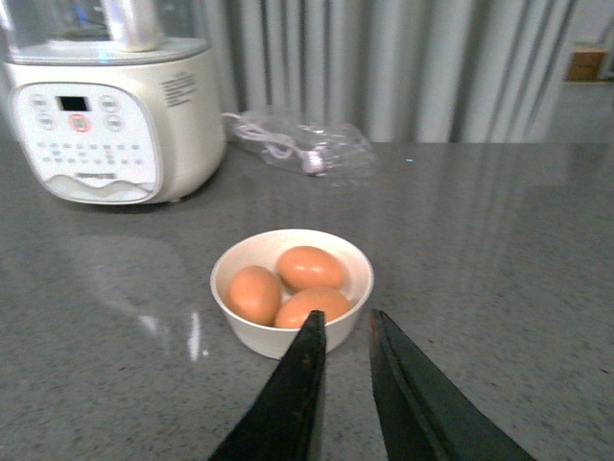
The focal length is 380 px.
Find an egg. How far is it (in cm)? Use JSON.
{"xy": [254, 288], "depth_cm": 27.7}
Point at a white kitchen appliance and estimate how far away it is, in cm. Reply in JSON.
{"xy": [113, 98], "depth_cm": 37.2}
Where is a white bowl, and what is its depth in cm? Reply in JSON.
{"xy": [261, 250], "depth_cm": 32.4}
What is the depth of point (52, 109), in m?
0.383
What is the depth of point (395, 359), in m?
0.078
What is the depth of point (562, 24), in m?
0.568
